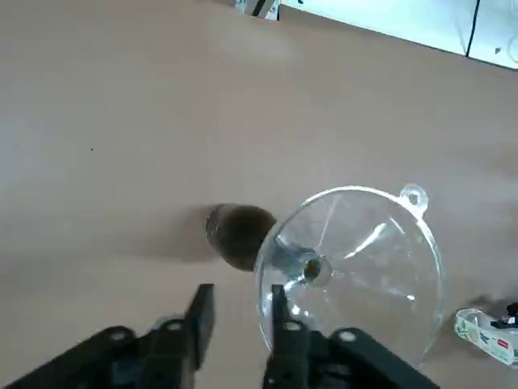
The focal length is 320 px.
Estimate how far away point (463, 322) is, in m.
0.65
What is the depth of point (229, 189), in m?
0.53
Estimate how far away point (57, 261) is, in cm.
45.6
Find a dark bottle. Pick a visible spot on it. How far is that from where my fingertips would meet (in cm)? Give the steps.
Where the fingertips would meet: pixel (243, 301), depth ≈ 15.6 cm
Dark bottle: pixel (238, 228), depth ≈ 38.3 cm
Forward = object depth − fingertip depth = 38.3 − 15.6 = 22.7 cm
Right of the fingertips ≈ -1.9 cm
Down from the fingertips ≈ -1.4 cm
Straight-line distance = √(forward² + right² + down²) = √(22.7² + (-1.9)² + (-1.4)²) = 22.8 cm
